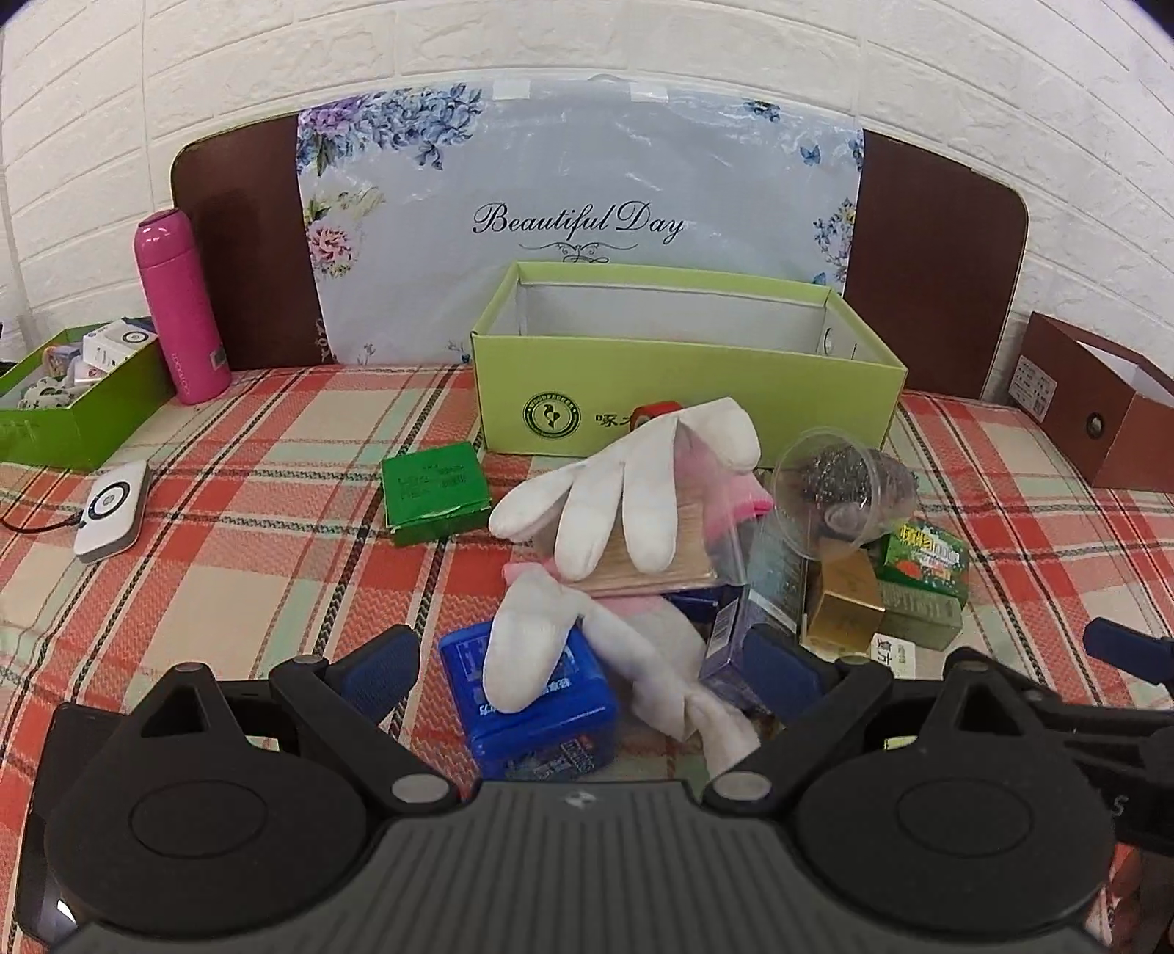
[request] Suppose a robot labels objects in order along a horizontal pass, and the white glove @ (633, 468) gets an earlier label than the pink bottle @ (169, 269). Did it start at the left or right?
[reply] right
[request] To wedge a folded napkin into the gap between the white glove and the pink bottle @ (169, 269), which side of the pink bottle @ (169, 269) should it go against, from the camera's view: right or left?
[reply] right
